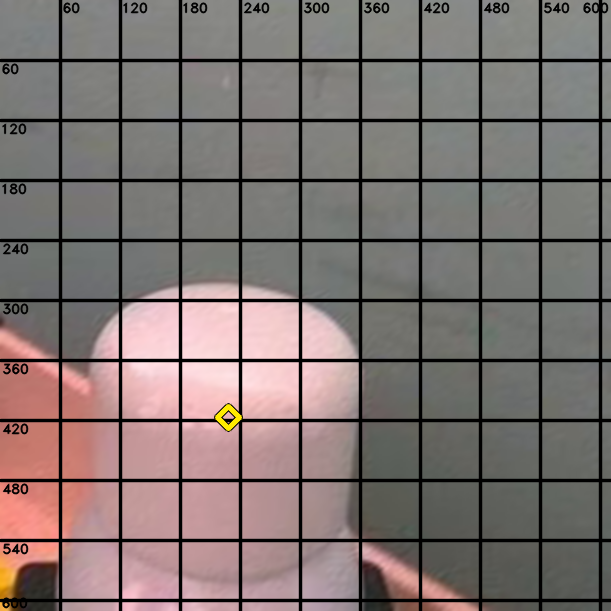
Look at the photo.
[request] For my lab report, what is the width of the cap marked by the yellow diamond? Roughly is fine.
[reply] 31 millimeters
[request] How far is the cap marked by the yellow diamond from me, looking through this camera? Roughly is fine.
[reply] 116 millimeters
